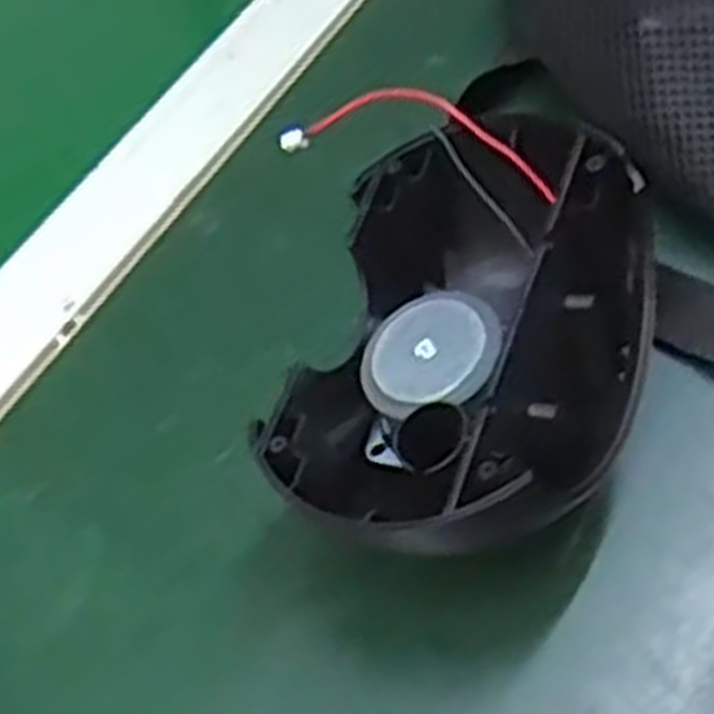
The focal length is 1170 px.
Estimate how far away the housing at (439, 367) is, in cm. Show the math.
Edge pixels: (574, 125), (392, 552)
Real size ~ 13.6 cm
Size in pixels = sqrt((574 - 392)**2 + (552 - 125)**2) = 464 px
Distance = focal length * real size / size in pixels = 1170 * 13.6 / 464 = 34.3 cm
